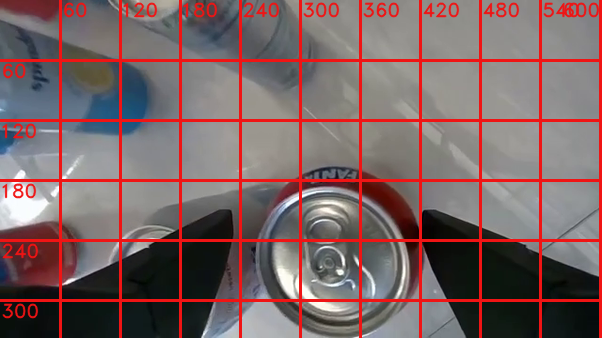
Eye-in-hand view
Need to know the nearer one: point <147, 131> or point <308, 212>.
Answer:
point <308, 212>
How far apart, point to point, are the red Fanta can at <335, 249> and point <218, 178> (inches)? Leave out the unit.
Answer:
7
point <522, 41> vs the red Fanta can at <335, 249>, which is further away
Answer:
point <522, 41>
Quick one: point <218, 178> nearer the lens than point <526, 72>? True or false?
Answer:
false
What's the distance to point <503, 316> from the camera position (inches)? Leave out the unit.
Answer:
3
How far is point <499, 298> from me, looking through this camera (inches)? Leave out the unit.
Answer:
3
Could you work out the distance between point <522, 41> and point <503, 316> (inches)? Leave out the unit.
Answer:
8
